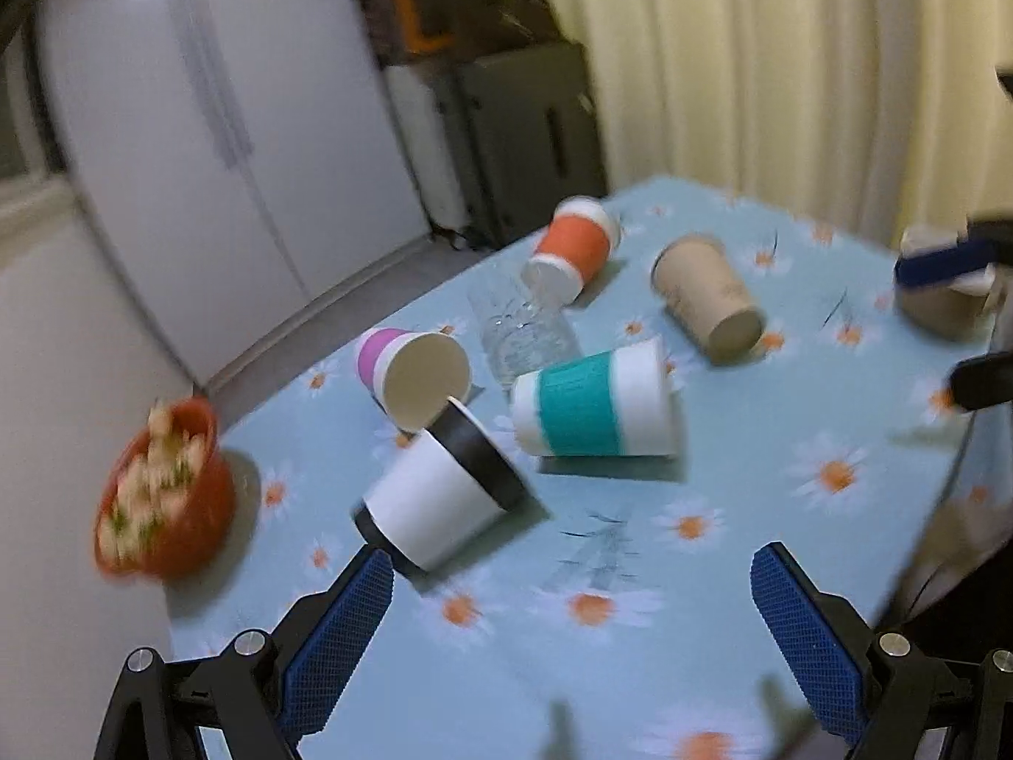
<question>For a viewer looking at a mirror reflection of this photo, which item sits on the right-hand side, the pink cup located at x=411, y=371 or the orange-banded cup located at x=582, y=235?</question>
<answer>the pink cup</answer>
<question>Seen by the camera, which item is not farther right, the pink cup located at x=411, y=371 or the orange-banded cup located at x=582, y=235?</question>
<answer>the pink cup</answer>
